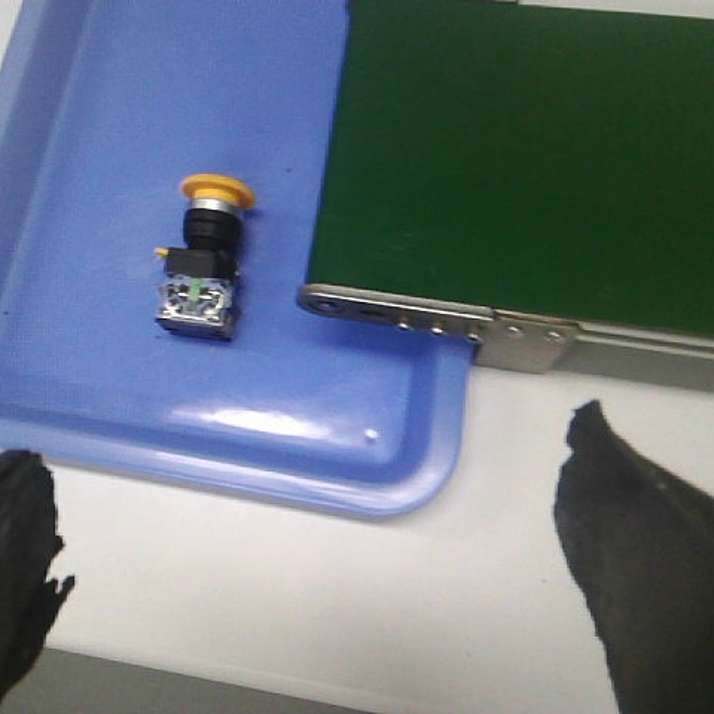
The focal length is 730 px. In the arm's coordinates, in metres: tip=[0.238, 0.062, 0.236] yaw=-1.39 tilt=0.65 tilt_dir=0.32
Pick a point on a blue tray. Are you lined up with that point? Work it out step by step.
Blue tray: pixel (39, 350)
Going straight down, the gripper lands at: (338, 543)
Offset right in the picture: about -0.153 m
Offset up in the picture: about 0.090 m
Picture right, in the arm's axes = (cos(yaw), sin(yaw)) = (cos(-1.39), sin(-1.39)) = (0.180, -0.984)
Picture up, in the arm's axes = (-sin(yaw), cos(yaw)) = (0.984, 0.180)
Move = offset right * picture right + offset up * picture up = -0.153 * (0.180, -0.984) + 0.090 * (0.984, 0.180) = (0.061, 0.167) m
New position = tip + move = (0.238, 0.062) + (0.061, 0.167) = (0.299, 0.229) m
Distance to move = sqrt(0.061^2 + 0.167^2) = 0.178 m
Lined up (within 0.02 m)? 0.178 >= 0.02, so no
